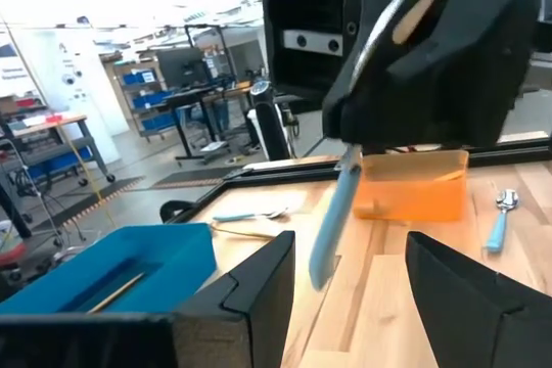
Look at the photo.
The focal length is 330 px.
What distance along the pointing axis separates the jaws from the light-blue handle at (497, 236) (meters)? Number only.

0.267

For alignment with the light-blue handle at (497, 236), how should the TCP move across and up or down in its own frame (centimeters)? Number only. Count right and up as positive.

20.6, -14.2

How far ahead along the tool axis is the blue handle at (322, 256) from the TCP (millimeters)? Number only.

31

